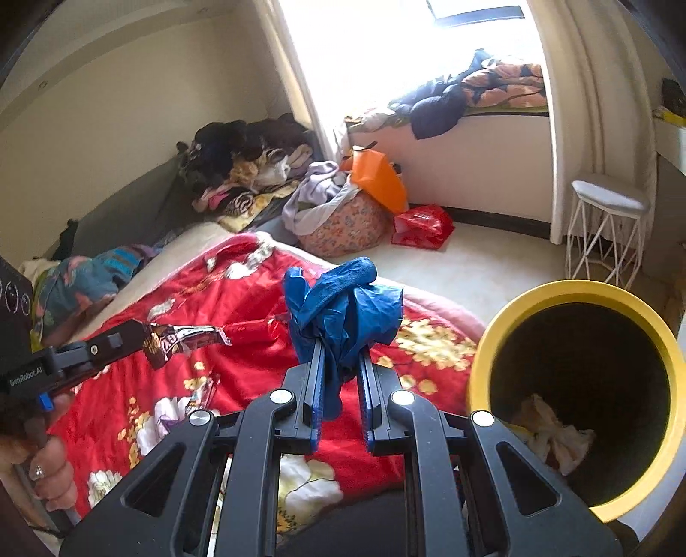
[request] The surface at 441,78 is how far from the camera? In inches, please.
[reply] Around 40.7 inches.
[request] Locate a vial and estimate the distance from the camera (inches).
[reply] Not in the image.
